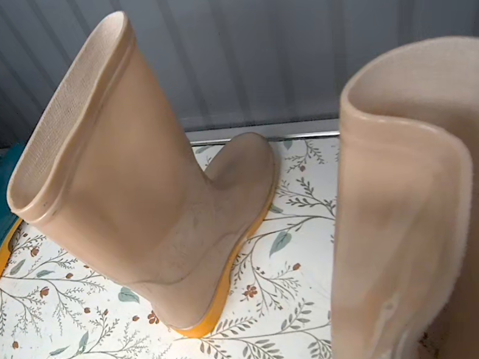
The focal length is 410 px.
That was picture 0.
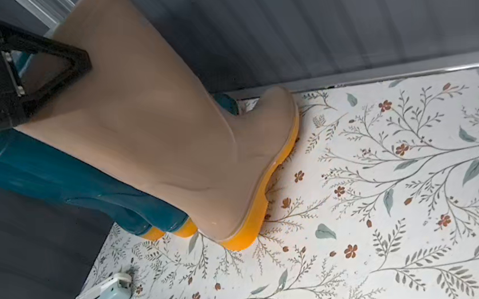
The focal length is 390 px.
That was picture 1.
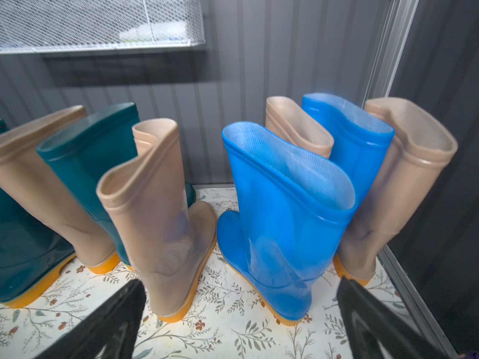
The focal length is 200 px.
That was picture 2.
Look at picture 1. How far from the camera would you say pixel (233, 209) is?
46.2 centimetres
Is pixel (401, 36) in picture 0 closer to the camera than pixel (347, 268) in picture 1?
No
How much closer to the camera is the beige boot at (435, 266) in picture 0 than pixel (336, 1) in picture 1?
34.9 centimetres
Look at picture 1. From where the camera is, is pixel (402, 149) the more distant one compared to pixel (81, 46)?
Yes
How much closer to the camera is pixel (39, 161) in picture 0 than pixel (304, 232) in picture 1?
23.1 centimetres
